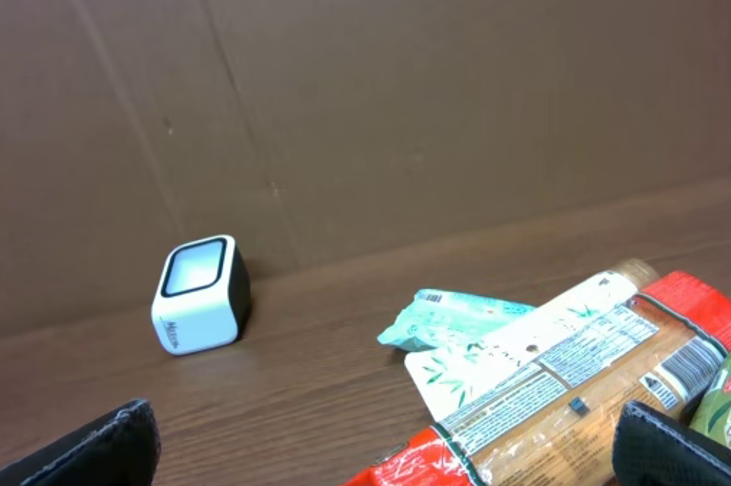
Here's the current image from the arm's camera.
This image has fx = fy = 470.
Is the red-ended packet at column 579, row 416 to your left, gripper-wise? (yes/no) No.
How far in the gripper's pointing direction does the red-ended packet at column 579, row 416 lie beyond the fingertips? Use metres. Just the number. 0.130
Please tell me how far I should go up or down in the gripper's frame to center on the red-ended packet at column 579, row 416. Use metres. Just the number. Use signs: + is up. -0.120
